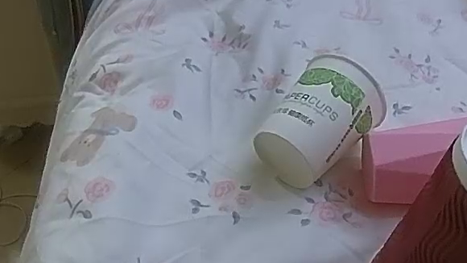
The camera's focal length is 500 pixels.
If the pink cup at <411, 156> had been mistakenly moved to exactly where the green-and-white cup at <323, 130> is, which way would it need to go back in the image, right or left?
right
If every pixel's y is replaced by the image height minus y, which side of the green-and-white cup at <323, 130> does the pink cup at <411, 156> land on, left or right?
right
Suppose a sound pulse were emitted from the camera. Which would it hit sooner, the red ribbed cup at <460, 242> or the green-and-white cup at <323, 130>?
the red ribbed cup
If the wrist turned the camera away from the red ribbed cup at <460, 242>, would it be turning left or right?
left
